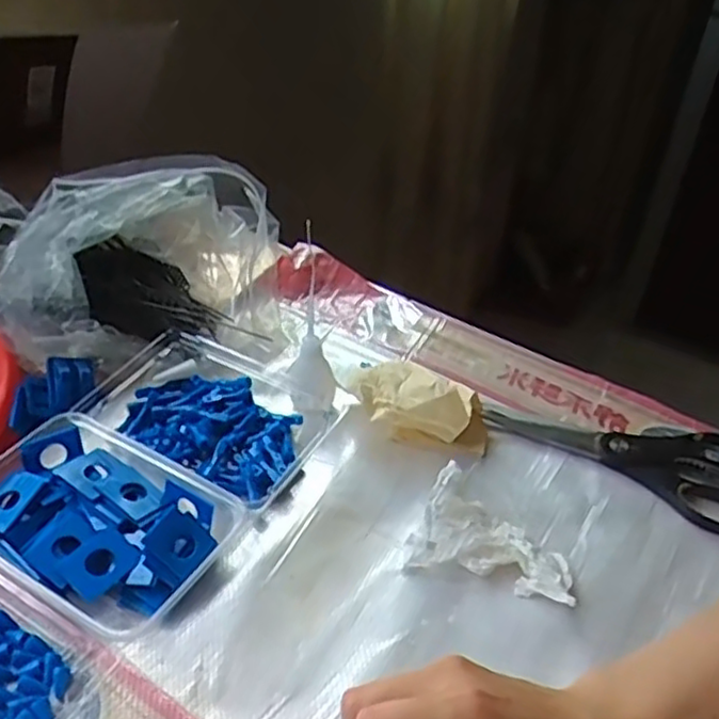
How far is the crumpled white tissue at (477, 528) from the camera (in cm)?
46.4
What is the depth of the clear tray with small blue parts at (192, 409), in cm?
55.0
